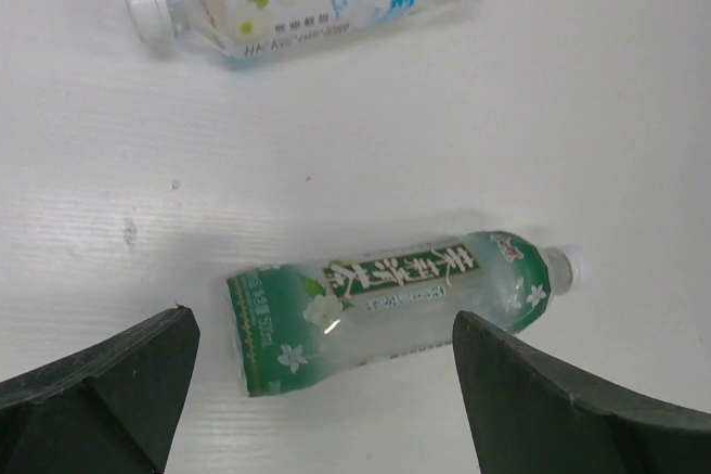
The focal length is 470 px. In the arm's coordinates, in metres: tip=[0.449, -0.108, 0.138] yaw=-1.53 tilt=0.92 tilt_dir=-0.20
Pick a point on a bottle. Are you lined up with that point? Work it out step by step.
Bottle: at (333, 315)
Spot straight below the gripper: (284, 301)
Offset right in the picture ≈ 0.022 m
Offset up in the picture ≈ -0.007 m
Picture right, in the arm's axes = (cos(yaw), sin(yaw)) = (cos(-1.53), sin(-1.53)) = (0.041, -0.999)
Picture up, in the arm's axes = (-sin(yaw), cos(yaw)) = (0.999, 0.041)
Move = offset right × picture right + offset up × picture up = 0.022 × (0.041, -0.999) + (-0.007) × (0.999, 0.041) = (-0.006, -0.022) m
Goal = tip + move = (0.449, -0.108) + (-0.006, -0.022) = (0.443, -0.130) m
Length of the move = √((-0.006)² + (-0.022)²) = 0.023 m
Lined up (within 0.02 m)? 0.023 ≥ 0.02, so no
